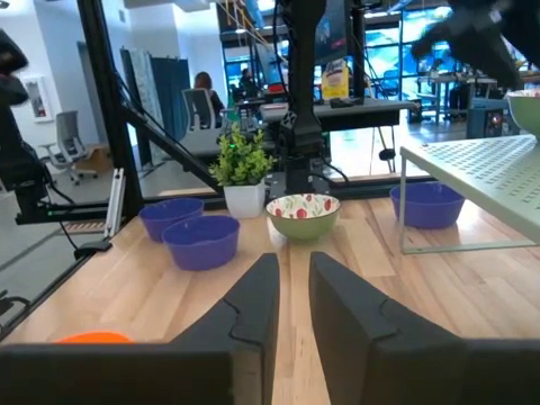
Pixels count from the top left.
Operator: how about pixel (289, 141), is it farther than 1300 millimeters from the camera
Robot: no
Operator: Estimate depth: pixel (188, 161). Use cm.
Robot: 77.0 centimeters
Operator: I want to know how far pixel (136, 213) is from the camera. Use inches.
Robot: 30.5 inches
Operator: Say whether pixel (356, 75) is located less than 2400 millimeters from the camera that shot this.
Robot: yes
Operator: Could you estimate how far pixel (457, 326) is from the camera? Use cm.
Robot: 36.5 centimeters
